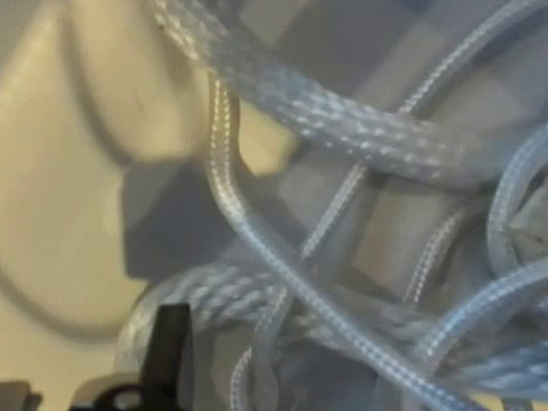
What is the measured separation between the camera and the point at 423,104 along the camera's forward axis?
18.8 cm

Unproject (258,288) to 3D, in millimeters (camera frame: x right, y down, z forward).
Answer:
(-5, 24, 204)

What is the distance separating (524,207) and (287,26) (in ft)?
0.254

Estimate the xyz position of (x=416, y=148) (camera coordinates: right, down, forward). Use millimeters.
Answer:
(36, -14, 182)

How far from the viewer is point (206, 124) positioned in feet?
0.665

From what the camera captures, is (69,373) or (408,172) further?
(69,373)

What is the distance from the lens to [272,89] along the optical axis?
0.182 meters

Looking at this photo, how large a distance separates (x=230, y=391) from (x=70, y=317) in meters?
0.060

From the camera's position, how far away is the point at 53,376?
0.239 metres

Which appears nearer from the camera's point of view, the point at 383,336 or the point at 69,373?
the point at 383,336

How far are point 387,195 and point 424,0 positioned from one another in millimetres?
52

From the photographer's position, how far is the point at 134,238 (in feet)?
0.713

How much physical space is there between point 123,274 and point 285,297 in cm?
5.6

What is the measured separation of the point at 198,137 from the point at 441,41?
7.1 cm

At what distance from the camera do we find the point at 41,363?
238mm

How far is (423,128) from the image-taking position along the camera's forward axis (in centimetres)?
18.2

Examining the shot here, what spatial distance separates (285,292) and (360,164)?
0.137ft

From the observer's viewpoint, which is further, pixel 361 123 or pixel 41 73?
pixel 41 73

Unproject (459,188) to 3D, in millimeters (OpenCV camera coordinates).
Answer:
(50, -4, 191)

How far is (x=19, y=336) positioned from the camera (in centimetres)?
23.6

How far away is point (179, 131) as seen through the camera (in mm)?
205
